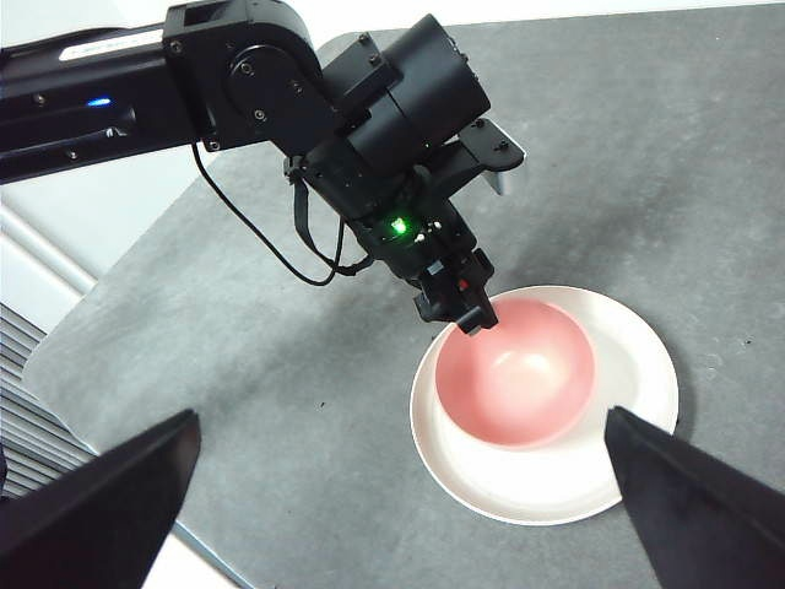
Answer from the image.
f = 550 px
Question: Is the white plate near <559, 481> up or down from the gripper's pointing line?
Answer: down

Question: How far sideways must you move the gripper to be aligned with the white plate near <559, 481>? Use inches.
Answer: 4.5 inches to the right

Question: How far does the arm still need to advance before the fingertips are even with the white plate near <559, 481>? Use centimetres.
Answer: 22.1 centimetres

